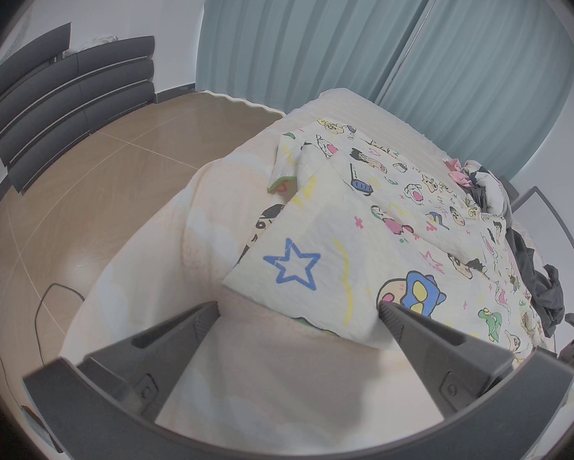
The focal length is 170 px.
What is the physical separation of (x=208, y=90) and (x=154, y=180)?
1.417 m

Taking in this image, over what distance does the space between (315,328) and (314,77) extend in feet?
5.274

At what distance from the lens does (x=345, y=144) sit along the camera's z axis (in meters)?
0.229

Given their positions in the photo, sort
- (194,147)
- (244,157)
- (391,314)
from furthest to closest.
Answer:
(194,147) > (244,157) > (391,314)

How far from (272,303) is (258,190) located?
3.27 inches

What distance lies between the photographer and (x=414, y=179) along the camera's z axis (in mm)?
230

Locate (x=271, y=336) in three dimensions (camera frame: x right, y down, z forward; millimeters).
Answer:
(-8, 53, 78)

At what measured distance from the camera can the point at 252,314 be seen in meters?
0.083

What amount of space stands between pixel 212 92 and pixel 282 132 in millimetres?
1856

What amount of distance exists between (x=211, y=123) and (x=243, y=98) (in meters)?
0.650

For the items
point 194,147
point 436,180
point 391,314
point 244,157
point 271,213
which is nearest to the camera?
point 391,314

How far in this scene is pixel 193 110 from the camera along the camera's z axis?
104.2 centimetres

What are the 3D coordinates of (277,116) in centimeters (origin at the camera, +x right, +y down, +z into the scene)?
(-9.4, -98.4, 132.5)

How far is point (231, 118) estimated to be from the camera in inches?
43.12

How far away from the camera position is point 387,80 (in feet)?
2.844

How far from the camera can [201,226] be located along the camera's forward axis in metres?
0.100

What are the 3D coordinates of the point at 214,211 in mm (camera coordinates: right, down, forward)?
(-48, -12, 109)

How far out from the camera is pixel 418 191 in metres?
0.214

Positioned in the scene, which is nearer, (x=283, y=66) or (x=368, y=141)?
(x=368, y=141)

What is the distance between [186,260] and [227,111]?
1.491 meters

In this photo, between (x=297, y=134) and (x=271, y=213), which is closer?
(x=271, y=213)

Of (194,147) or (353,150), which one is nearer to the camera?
(353,150)

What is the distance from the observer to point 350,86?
3.368 ft
